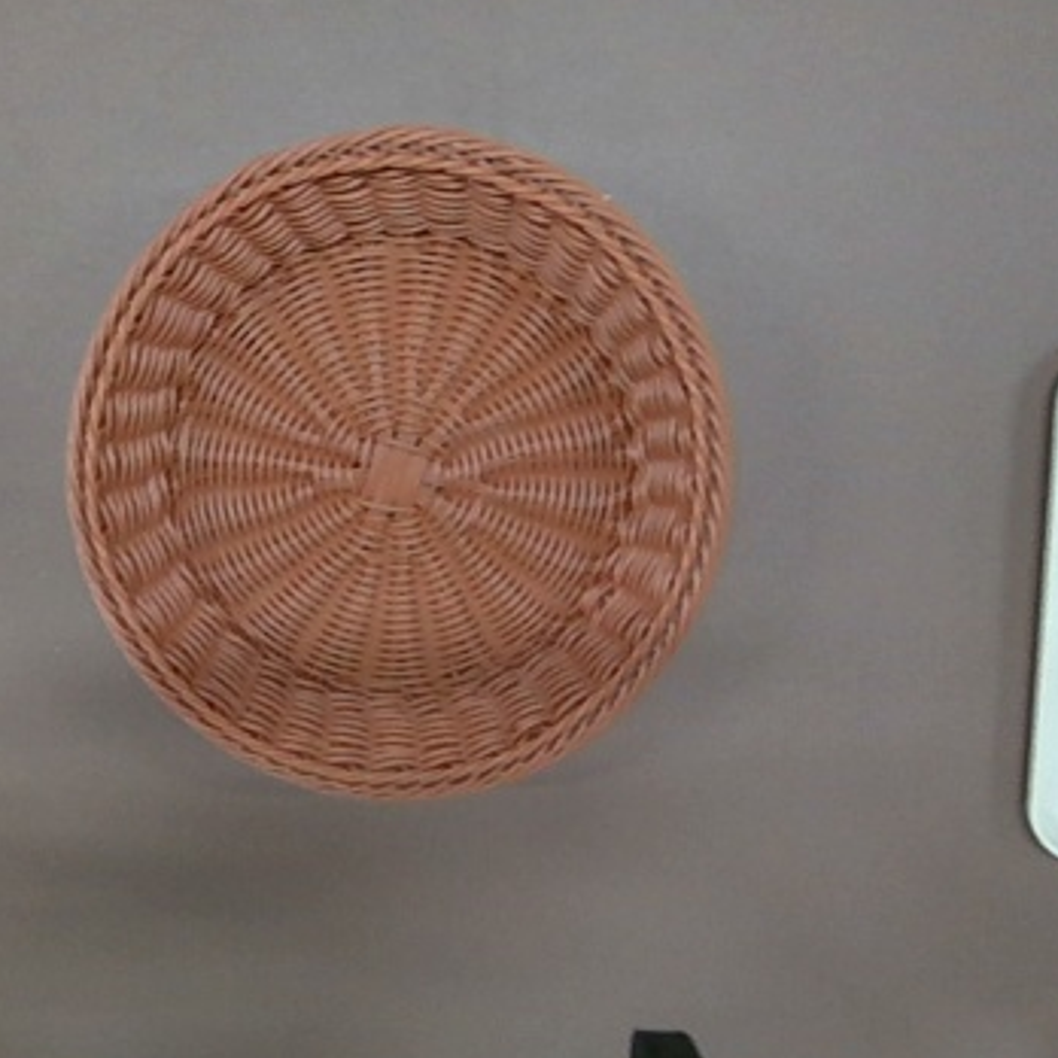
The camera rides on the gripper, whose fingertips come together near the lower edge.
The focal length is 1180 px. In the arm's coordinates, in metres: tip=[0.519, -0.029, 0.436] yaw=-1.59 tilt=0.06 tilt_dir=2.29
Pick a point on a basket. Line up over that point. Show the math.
Basket: at (402, 463)
Where the gripper would land: (386, 599)
Error right in the image ≈ 0.009 m
Error up in the image ≈ 0.066 m
Image right, in the arm's axes = (cos(yaw), sin(yaw)) = (cos(-1.59), sin(-1.59)) = (-0.019, -1.000)
Image up, in the arm's axes = (-sin(yaw), cos(yaw)) = (1.000, -0.019)
Move = error right × image right + error up × image up = 0.009 × (-0.019, -1.000) + 0.066 × (1.000, -0.019) = (0.066, -0.010) m
Goal = tip + move = (0.519, -0.029) + (0.066, -0.010) = (0.585, -0.039) m
Distance to move = √(0.066² + (-0.010)²) = 0.067 m
Already lined up (within 0.02 m)? 0.067 ≥ 0.02, so no
